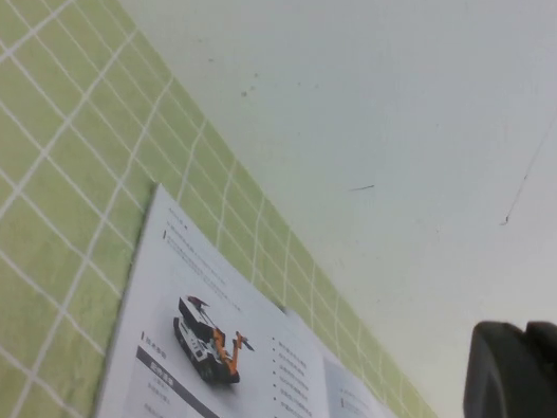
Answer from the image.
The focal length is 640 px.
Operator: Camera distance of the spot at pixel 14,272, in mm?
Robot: around 287 millimeters
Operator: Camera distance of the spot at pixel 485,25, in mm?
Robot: around 549 millimeters
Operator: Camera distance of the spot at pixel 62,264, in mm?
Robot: around 320 millimeters
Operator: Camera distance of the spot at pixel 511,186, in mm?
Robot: around 637 millimeters
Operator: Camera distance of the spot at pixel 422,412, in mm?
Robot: around 791 millimeters
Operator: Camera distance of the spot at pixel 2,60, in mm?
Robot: around 356 millimeters
